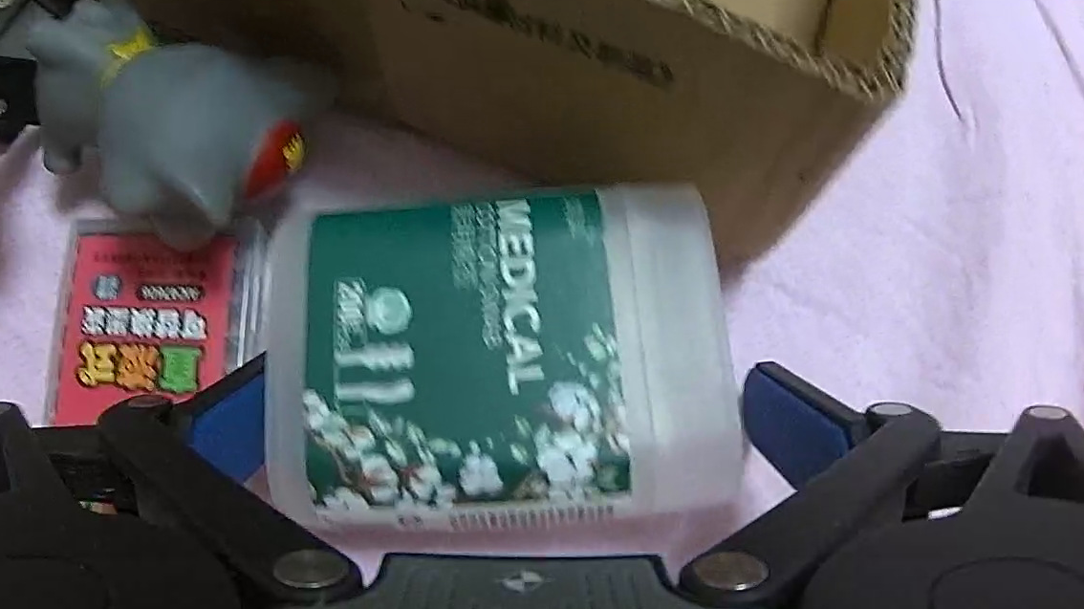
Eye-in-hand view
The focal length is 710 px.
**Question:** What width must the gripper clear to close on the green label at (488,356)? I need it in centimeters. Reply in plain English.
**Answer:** A grasp on the green label at (488,356) requires a jaw opening of about 5.4 cm.

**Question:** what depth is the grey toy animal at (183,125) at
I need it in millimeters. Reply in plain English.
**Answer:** The grey toy animal at (183,125) has a depth from the camera of 135 mm.

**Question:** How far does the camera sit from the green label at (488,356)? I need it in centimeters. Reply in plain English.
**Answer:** The camera is separated from the green label at (488,356) by 12.0 cm.

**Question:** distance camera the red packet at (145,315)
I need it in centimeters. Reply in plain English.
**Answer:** Seen from the camera, the red packet at (145,315) lies at a depth of 15.0 cm.

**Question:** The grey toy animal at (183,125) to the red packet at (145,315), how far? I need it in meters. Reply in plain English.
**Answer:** The grey toy animal at (183,125) and the red packet at (145,315) are 0.049 m apart.

